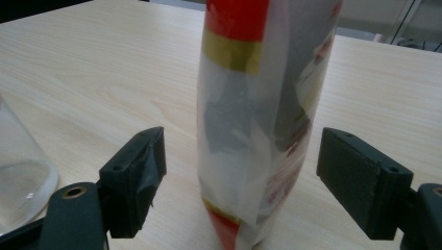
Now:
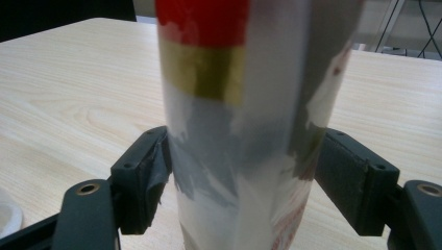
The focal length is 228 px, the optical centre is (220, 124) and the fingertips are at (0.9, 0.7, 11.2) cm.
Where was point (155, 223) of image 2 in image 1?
[170, 186]
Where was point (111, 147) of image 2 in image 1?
[130, 120]
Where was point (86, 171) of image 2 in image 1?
[108, 140]
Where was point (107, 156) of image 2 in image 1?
[127, 128]
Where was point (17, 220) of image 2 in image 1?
[54, 177]
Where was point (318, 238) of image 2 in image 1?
[311, 206]
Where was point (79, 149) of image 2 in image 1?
[102, 121]
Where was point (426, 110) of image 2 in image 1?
[428, 103]
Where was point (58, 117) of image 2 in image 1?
[82, 91]
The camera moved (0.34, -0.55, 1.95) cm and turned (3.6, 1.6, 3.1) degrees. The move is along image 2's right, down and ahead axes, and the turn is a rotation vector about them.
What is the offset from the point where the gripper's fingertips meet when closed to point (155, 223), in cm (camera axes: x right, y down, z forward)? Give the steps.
Same point in image 1: (170, 186)
Lens distortion: small
Without the rotation = (170, 186) rotated by (-3.6, -1.6, -3.1) degrees = (166, 205)
Shift in y = 205 − 223 = -18 px
Pixels from centre = 205 − 124 = 81 px
Depth = (focal length × move down − pixels from centre × move ahead) / shift = (228 × (-0.55) − 81 × 1.95) / (-18) = (-125.4 − 157.95) / (-18) = -283.35 / (-18) = 15.7 cm
Right of the camera = (x − centre x) × depth / focal length = (155 − 220) × 15.7 / 228 = -4.5 cm
Down from the camera = (y − centre y) × depth / focal length = (223 − 124) × 15.7 / 228 = 6.8 cm
From the fingertips = (right, down, depth) − fingertips = (-4.5, 6.8, 15.7) − (0.9, 0.7, 11.2) = (-5.4, 6.1, 4.5) cm
Would closing now pinch that exact spot? no
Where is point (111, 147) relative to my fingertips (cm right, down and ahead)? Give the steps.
Same point in image 1: (130, 120)
Lens distortion: small
Without the rotation = (130, 120) rotated by (-3.6, -1.6, -3.1) degrees = (123, 139)
Shift in x = 123 − 111 = 12 px
Pixels from centre = 123 − 220 = -97 px
Depth = (focal length × move right − pixels from centre × move ahead) / shift = (228 × 0.34 − (-97) × 1.95) / 12 = (77.52 − (-189.15)) / 12 = 266.67 / 12 = 22.2 cm
Right of the camera ≈ -10.8 cm
Down from the camera ≈ 2.2 cm
From the fingertips = (right, down, depth) − fingertips = (-10.8, 2.2, 22.2) − (0.9, 0.7, 11.2) = (-11.7, 1.5, 11.0) cm
Would closing now pinch that exact spot? no
